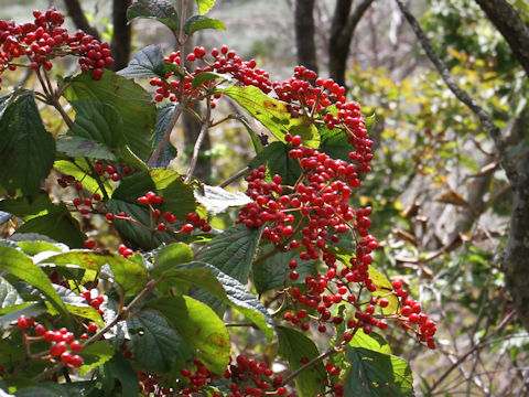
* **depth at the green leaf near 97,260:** 26.8 inches
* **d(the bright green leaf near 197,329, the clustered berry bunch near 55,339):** 4.4 inches
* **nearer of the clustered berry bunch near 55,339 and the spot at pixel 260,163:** the clustered berry bunch near 55,339
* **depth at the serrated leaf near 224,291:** 26.9 inches
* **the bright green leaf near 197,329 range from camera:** 28.3 inches
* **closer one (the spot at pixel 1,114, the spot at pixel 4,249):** the spot at pixel 4,249
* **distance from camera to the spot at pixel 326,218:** 30.9 inches
